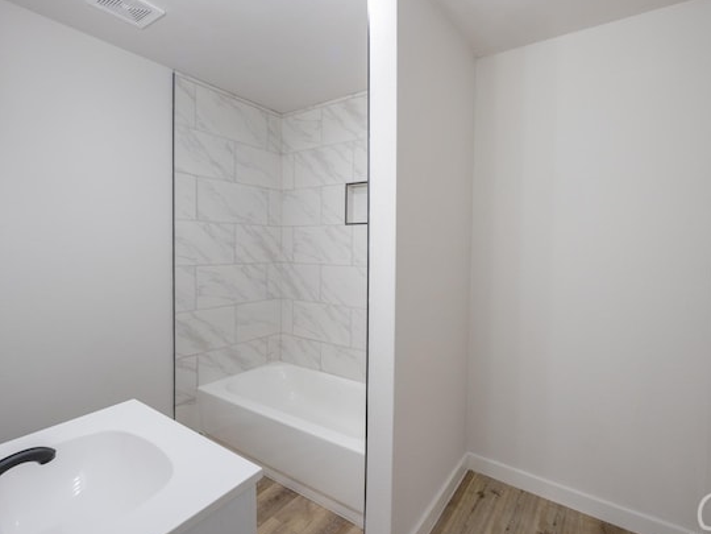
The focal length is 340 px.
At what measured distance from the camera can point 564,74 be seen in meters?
1.68

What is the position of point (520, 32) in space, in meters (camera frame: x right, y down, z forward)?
(0.83, -1.16, 1.67)

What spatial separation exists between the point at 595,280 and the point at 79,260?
2.43 m

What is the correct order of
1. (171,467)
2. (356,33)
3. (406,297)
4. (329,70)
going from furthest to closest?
(329,70), (356,33), (406,297), (171,467)

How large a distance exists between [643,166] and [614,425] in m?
1.22

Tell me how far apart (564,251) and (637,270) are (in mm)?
312

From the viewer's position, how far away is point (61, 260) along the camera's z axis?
155 cm

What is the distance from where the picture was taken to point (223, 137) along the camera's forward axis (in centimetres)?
211

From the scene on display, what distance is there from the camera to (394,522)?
53.3 inches

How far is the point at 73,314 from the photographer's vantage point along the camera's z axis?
5.20 feet

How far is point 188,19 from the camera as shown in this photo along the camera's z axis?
162cm

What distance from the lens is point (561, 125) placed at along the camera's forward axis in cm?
170

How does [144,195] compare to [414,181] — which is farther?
[144,195]

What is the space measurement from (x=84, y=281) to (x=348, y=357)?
1577mm

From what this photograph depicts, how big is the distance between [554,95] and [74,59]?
2271 mm

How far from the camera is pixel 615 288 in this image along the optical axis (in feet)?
5.23

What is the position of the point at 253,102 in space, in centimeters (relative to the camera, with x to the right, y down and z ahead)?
(-67, -109, 230)

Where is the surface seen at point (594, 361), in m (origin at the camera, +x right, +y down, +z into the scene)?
(1.18, 0.47, 1.66)

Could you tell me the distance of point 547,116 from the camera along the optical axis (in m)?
1.73

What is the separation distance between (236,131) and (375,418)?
1.86 m

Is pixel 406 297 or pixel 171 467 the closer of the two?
pixel 171 467

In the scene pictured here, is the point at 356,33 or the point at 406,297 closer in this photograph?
the point at 406,297

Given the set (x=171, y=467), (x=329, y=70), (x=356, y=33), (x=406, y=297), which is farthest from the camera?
(x=329, y=70)
